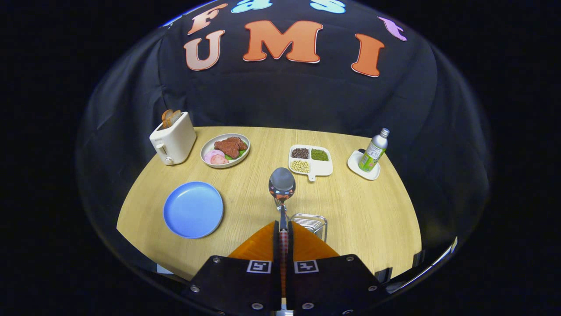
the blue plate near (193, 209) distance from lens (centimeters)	33.6
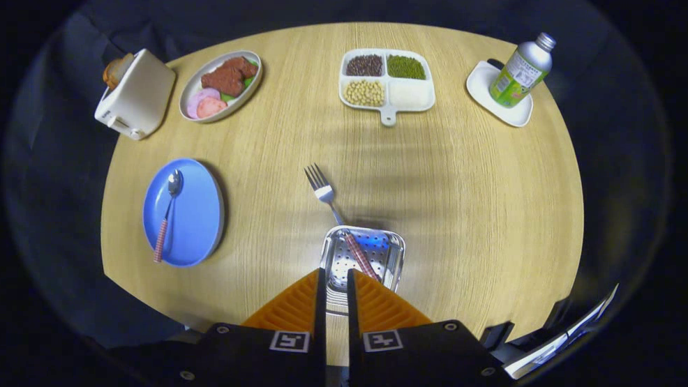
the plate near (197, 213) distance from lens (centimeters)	32.0
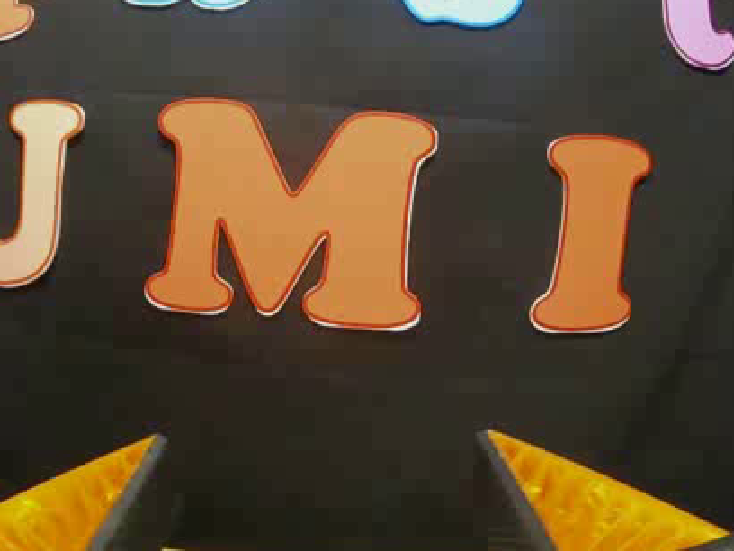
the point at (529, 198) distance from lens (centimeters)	72.2
